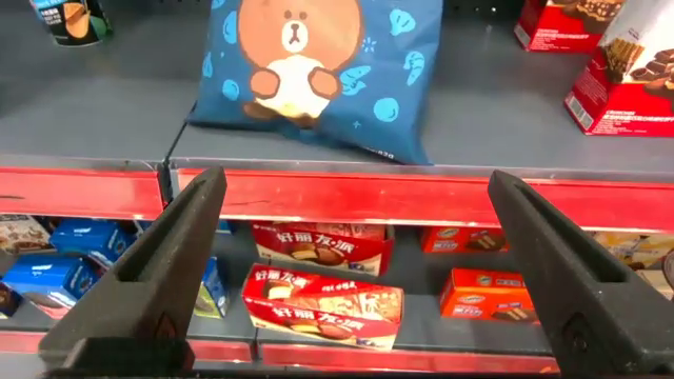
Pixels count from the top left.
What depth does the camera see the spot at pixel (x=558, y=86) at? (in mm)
approximately 327mm

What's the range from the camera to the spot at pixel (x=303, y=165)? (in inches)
approximately 9.9in

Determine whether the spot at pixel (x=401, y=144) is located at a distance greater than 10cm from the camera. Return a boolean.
true

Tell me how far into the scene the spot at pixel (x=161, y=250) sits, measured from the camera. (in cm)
approximately 8.3cm

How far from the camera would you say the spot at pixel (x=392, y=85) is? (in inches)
approximately 8.5in

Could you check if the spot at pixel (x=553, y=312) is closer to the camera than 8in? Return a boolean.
true

